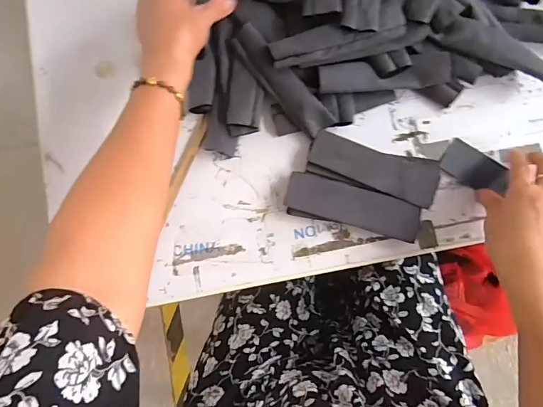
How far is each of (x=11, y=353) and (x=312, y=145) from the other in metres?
0.355

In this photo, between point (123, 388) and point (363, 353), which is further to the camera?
point (363, 353)

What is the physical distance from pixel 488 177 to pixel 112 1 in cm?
52.3

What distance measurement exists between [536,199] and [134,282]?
37.0 cm

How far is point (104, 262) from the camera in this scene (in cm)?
29.0

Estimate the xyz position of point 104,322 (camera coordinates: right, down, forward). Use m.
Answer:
(-0.102, 0.073, 0.249)

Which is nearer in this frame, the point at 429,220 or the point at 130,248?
the point at 130,248

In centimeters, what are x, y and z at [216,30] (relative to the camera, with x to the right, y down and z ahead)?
(-6.4, -20.4, 47.5)

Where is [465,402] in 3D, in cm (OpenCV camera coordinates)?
(23.2, 23.7, 47.5)

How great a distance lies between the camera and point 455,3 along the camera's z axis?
0.440m

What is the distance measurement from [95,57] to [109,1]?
7.3 cm

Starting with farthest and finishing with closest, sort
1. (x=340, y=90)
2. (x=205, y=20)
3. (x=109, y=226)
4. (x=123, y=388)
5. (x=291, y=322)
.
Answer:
(x=291, y=322), (x=340, y=90), (x=205, y=20), (x=109, y=226), (x=123, y=388)

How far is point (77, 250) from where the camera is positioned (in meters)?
0.286

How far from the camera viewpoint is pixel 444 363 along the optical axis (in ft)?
1.658

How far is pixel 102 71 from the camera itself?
53.3 cm

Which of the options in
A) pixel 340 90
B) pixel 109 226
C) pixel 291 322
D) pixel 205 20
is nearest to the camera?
pixel 109 226

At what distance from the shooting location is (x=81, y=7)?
517mm

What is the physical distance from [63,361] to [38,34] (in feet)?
1.503

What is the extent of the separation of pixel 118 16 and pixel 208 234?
314 millimetres

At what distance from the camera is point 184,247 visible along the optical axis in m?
0.476

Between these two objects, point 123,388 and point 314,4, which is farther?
point 314,4

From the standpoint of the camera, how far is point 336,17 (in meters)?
0.441

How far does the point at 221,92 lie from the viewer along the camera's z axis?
1.576 feet
